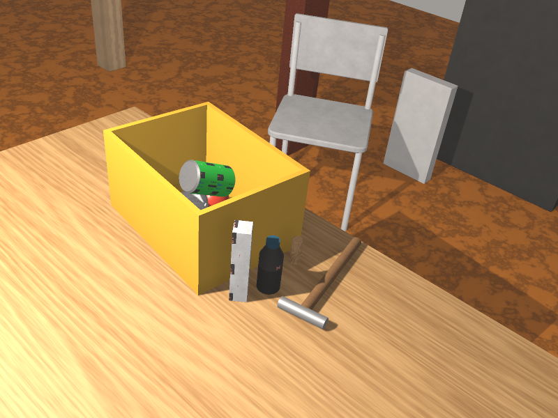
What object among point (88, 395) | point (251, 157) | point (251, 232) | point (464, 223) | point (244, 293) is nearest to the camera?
point (88, 395)

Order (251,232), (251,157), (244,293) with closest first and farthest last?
(251,232) → (244,293) → (251,157)

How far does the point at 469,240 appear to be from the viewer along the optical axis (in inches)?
107.66

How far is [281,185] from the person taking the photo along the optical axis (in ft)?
4.07

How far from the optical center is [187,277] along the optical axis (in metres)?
1.26

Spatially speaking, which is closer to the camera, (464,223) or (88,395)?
(88,395)

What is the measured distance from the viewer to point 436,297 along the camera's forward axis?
1.31 m

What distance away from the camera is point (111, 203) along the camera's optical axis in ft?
4.83

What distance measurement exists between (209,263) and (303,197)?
0.27 meters

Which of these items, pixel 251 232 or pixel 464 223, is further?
pixel 464 223

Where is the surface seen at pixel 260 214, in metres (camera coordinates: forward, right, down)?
(1.244, -0.040, 0.011)

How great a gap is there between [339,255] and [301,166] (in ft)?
0.83

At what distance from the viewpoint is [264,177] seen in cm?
141.1

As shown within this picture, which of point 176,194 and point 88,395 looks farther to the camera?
point 176,194

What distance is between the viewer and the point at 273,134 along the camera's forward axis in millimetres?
2473

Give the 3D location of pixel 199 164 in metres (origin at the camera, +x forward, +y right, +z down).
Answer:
(1.241, -0.174, -0.096)

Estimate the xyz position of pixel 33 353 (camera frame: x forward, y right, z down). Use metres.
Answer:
(1.086, -0.468, 0.276)

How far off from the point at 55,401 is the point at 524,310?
6.479 ft

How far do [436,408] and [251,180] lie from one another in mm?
697

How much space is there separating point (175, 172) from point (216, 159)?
0.384ft

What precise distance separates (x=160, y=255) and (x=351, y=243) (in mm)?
459

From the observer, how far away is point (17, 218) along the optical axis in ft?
4.59

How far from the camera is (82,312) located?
46.38 inches
